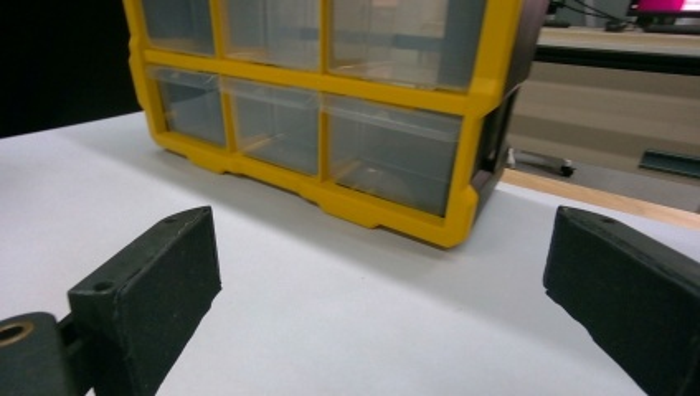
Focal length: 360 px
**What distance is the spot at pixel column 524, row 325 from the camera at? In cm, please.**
21.5 cm

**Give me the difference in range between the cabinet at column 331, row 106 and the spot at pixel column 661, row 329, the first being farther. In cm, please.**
21.5 cm

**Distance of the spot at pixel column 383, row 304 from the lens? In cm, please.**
22.9 cm

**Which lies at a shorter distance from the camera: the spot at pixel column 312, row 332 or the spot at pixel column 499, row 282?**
The spot at pixel column 312, row 332

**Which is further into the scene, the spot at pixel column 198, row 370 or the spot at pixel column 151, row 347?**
The spot at pixel column 198, row 370

